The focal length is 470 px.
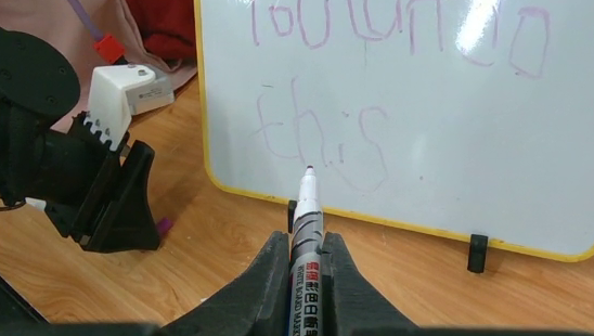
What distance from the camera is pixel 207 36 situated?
0.411 meters

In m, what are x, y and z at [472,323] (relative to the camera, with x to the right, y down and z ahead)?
(0.138, 0.122, 0.352)

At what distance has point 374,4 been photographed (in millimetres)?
341

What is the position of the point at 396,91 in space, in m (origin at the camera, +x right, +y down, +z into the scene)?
(0.076, -0.058, 0.353)

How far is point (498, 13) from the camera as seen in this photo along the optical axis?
305 mm

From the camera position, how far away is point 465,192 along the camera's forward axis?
35.2 centimetres

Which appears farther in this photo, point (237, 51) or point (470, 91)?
point (237, 51)

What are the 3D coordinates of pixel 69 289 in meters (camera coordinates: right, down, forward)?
(-0.224, 0.121, 0.471)

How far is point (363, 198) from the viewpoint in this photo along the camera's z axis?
394 mm

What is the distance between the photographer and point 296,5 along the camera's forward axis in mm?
368

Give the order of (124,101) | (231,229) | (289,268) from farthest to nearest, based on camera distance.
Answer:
(231,229) → (124,101) → (289,268)

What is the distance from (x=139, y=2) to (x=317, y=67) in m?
0.349

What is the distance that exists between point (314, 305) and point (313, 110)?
31.1 centimetres

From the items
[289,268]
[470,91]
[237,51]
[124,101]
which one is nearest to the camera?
[289,268]

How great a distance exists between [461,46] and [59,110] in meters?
0.270

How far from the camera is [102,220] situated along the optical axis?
15.42 inches

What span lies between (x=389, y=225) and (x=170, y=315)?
21.4 centimetres

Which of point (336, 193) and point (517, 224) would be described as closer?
point (517, 224)

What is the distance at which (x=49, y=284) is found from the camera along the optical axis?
1.580 feet

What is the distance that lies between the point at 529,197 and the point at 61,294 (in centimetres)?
44.0

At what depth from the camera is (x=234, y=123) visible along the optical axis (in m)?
0.427

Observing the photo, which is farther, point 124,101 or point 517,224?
point 124,101

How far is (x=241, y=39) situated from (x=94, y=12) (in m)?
0.230
